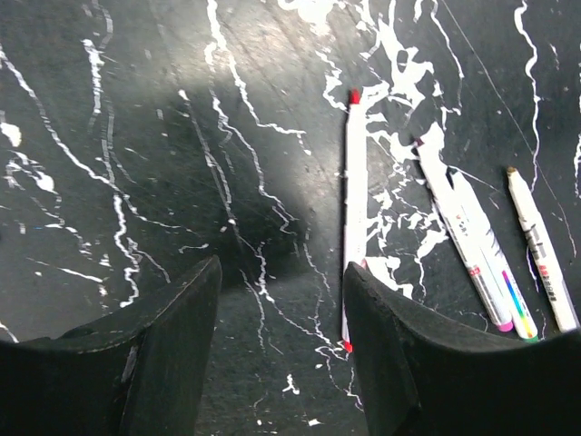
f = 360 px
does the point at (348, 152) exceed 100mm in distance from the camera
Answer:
Yep
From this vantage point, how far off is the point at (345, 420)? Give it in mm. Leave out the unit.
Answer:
222
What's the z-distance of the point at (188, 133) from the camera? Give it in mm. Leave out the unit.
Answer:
152
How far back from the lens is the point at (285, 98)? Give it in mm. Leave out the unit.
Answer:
154
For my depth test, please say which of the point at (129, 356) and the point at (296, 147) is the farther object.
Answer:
point at (296, 147)
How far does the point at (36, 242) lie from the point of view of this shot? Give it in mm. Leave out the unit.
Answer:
156
